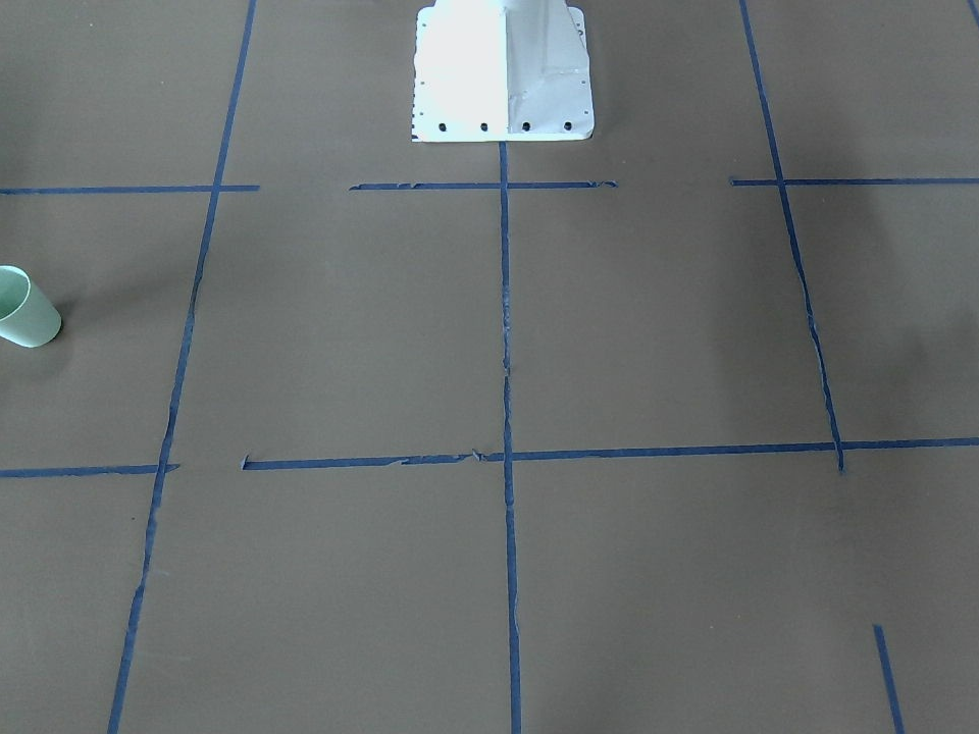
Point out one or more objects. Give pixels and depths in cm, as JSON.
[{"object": "white mounting column", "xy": [485, 70], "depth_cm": 100.4}]
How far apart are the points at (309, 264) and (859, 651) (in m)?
0.806
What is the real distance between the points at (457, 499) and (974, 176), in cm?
88.3
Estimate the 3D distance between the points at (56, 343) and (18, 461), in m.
0.149
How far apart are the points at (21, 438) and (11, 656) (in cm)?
24.1
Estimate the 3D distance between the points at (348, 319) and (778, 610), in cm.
61.9
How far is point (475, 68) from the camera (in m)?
1.015
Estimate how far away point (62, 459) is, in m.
0.812
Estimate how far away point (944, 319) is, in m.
0.938
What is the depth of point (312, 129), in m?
1.019
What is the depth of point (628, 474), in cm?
82.7
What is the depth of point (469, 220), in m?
0.969
